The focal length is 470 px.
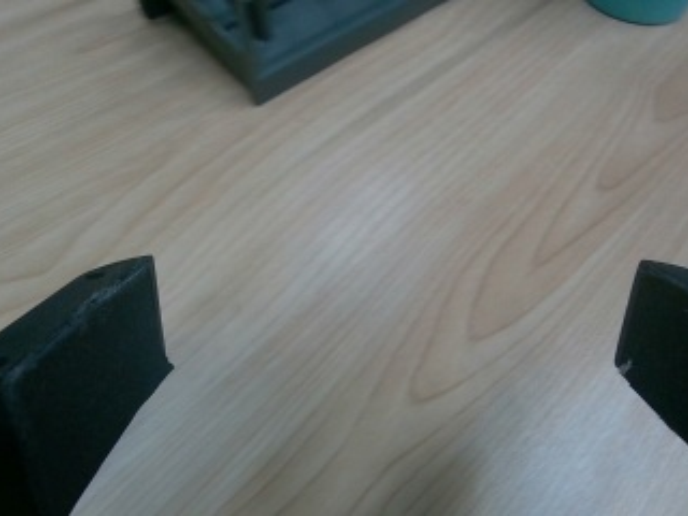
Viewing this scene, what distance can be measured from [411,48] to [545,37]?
7.4 cm

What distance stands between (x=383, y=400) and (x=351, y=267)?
47 millimetres

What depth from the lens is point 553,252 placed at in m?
0.17

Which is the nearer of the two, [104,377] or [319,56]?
[104,377]

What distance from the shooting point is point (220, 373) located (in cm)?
14.0

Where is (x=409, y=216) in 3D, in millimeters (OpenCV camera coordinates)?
(25, -16, 175)

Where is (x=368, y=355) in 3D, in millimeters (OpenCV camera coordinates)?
(8, 30, 144)

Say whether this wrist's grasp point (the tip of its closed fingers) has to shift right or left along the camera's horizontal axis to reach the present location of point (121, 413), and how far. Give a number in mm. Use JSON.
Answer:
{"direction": "left", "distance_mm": 46}

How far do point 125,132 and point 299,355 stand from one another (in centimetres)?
12.5

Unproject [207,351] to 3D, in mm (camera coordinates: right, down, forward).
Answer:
(-42, 29, 144)

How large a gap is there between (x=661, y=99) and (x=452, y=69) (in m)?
0.10

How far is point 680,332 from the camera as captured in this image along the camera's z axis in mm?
75

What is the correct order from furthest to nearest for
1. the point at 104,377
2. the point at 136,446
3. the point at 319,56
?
the point at 319,56 > the point at 136,446 > the point at 104,377

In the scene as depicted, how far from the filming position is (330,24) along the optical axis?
0.22m

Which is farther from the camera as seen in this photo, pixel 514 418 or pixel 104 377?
pixel 514 418

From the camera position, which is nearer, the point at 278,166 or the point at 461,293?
the point at 461,293

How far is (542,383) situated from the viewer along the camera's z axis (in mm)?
141

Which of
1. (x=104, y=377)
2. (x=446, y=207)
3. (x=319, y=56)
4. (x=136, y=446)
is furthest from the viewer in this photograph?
(x=319, y=56)

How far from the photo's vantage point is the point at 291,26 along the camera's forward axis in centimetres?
21.0

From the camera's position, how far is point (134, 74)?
217 millimetres

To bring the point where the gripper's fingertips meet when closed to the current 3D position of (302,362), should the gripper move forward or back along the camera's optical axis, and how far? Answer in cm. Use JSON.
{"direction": "forward", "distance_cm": 2.9}

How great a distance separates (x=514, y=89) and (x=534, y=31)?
0.06 m

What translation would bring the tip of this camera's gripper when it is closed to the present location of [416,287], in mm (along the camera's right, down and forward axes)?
(14, 2, 45)

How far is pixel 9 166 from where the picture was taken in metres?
0.18

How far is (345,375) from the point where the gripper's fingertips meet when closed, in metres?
0.04

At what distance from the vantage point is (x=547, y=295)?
15.8 cm

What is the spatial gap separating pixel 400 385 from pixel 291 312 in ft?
0.14
